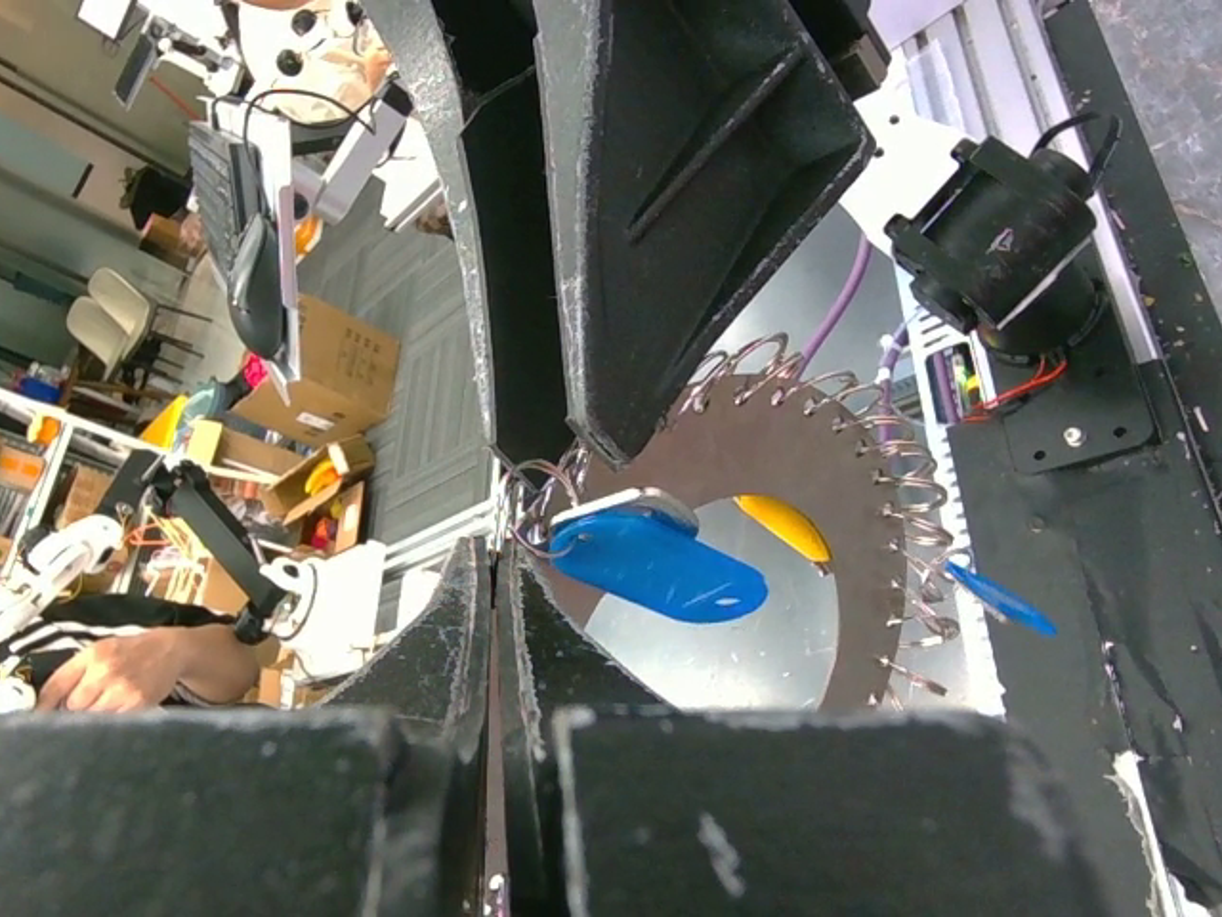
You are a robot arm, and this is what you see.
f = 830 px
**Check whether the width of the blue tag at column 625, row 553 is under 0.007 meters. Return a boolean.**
False

